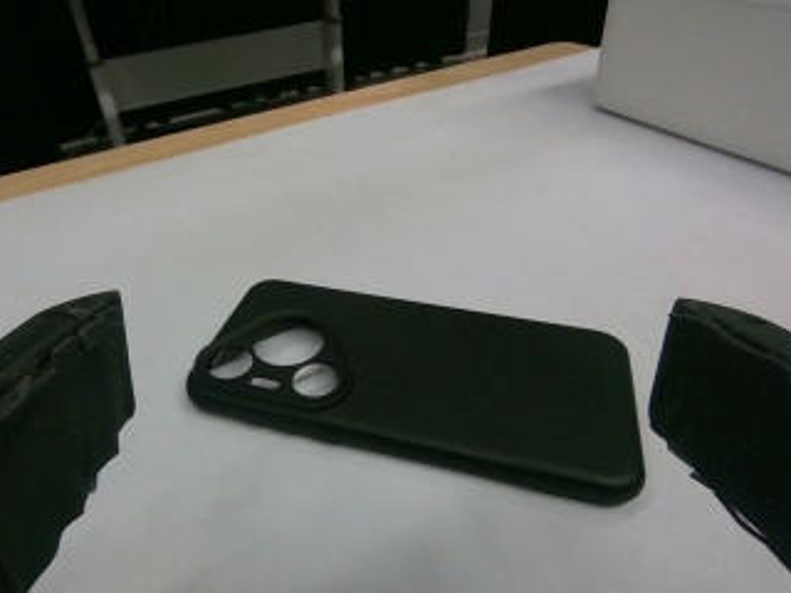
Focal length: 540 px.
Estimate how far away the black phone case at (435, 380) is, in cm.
20.6
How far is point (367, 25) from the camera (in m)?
2.291
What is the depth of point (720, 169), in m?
0.347
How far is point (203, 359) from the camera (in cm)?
21.3
